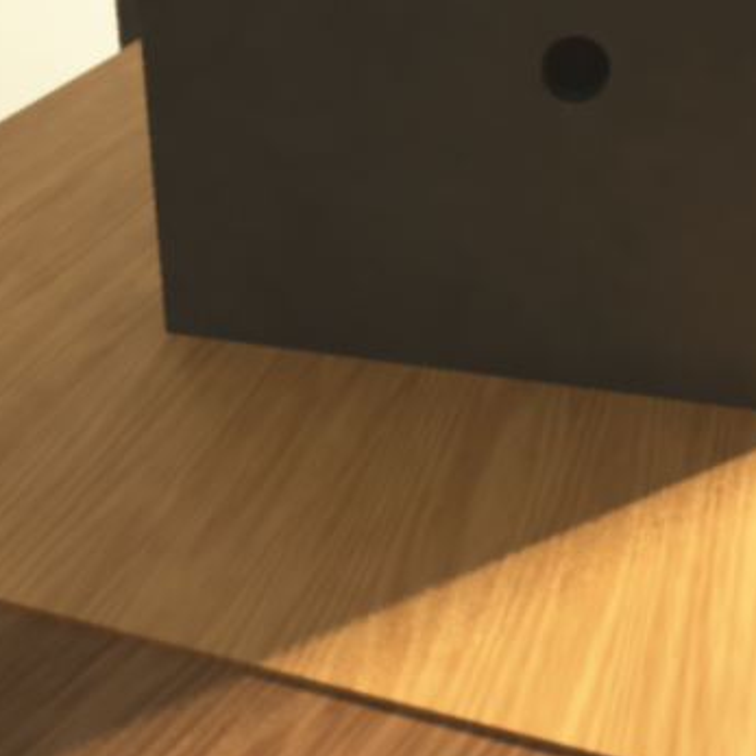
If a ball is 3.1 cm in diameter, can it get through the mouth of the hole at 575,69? no
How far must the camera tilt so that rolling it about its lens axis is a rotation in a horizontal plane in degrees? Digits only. 58
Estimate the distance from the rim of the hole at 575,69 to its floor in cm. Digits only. 1.1
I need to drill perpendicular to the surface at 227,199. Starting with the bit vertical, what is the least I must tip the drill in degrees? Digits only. 90
